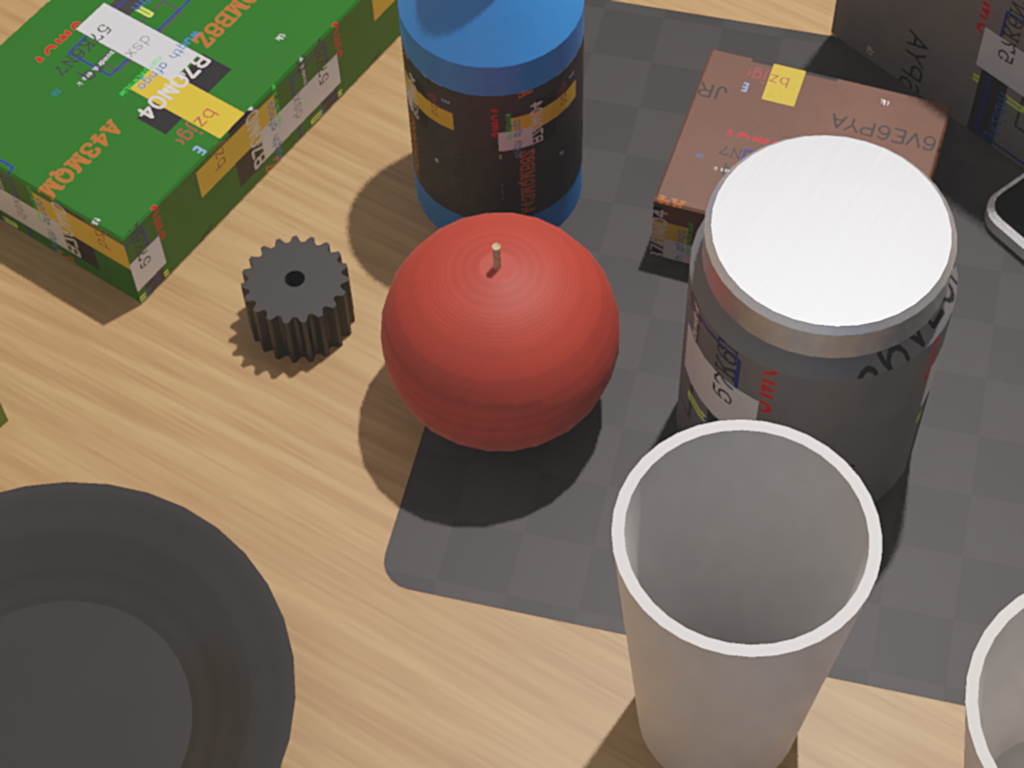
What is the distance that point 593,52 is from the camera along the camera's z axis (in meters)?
0.74

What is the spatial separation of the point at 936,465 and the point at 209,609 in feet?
0.77

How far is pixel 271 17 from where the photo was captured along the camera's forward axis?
701 millimetres

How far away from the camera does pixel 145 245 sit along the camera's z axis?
66.3 cm

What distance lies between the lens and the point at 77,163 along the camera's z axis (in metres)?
0.67

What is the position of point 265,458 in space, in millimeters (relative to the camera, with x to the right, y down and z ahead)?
(-80, 24, 645)

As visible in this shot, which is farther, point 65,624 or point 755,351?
point 65,624

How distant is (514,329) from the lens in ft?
1.94

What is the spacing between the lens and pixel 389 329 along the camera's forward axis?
24.07 inches

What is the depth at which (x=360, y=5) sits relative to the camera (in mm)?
708

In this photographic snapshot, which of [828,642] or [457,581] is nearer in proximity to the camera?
[828,642]

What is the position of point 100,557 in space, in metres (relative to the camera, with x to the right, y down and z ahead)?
(-0.127, 0.054, 0.614)

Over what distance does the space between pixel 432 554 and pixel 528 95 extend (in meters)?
0.15

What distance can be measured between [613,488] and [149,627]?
152mm

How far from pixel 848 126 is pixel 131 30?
0.25 m

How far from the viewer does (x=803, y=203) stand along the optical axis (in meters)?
0.56

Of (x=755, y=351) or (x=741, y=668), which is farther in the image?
(x=755, y=351)
